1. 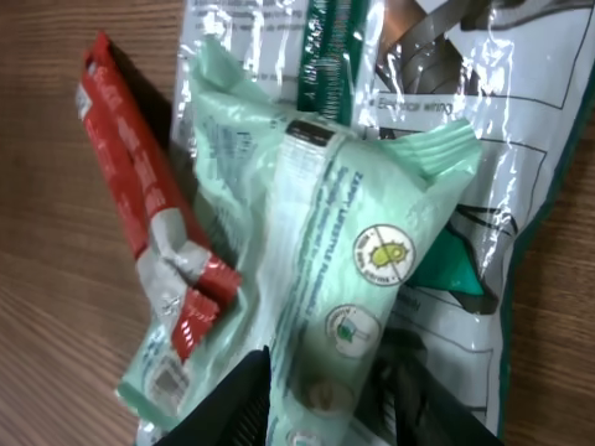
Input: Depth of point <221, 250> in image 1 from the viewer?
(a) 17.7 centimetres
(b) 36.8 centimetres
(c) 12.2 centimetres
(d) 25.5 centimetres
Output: (c) 12.2 centimetres
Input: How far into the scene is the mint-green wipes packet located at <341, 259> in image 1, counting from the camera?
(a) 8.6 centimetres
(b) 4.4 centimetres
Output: (a) 8.6 centimetres
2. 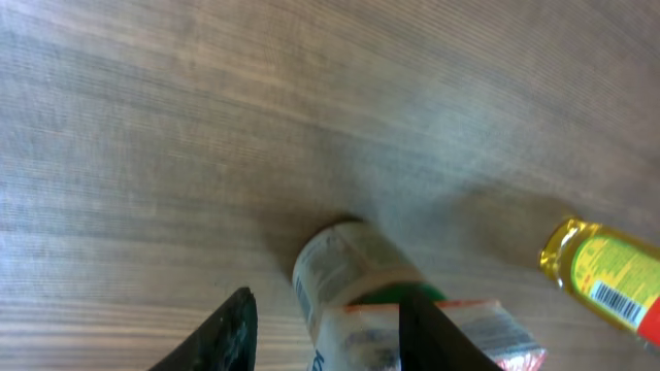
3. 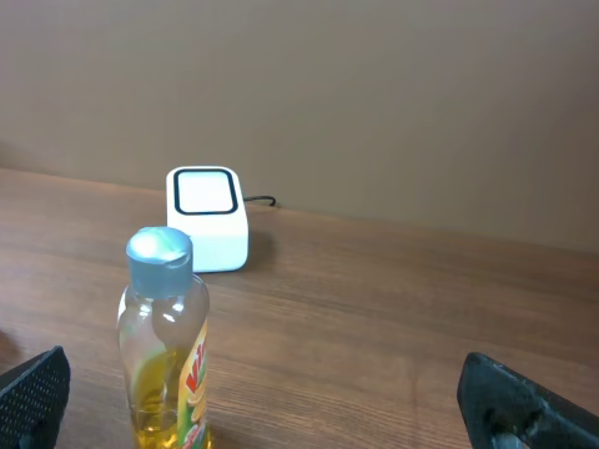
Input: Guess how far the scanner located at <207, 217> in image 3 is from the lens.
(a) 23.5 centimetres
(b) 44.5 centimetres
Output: (b) 44.5 centimetres
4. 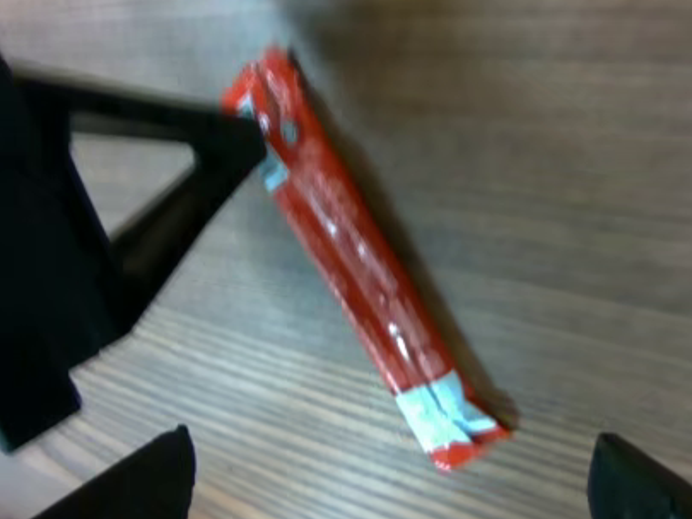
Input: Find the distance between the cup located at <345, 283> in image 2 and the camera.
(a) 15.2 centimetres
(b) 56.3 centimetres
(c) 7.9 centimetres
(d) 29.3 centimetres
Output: (a) 15.2 centimetres
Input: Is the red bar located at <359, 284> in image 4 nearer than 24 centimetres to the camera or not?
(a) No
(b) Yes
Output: (b) Yes
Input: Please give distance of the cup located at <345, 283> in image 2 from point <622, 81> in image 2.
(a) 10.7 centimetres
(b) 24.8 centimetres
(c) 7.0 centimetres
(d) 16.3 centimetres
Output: (b) 24.8 centimetres
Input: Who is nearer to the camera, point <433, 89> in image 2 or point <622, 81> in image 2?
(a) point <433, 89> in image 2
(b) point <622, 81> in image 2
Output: (a) point <433, 89> in image 2
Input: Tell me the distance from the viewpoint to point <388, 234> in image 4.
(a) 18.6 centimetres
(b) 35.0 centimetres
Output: (a) 18.6 centimetres
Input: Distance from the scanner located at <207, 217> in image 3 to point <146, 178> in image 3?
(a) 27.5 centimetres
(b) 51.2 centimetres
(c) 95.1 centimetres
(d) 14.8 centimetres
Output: (a) 27.5 centimetres
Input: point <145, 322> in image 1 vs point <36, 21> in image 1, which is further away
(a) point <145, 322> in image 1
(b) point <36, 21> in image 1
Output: (b) point <36, 21> in image 1
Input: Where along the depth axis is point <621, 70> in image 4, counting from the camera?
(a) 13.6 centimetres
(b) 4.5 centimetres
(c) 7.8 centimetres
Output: (a) 13.6 centimetres
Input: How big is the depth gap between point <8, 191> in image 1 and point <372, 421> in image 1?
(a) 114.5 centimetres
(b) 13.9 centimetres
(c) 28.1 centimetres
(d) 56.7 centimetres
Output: (b) 13.9 centimetres
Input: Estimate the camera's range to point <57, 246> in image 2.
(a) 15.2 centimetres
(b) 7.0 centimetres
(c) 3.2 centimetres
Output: (a) 15.2 centimetres
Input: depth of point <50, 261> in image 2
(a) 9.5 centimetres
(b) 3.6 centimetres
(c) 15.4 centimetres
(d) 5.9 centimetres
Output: (c) 15.4 centimetres
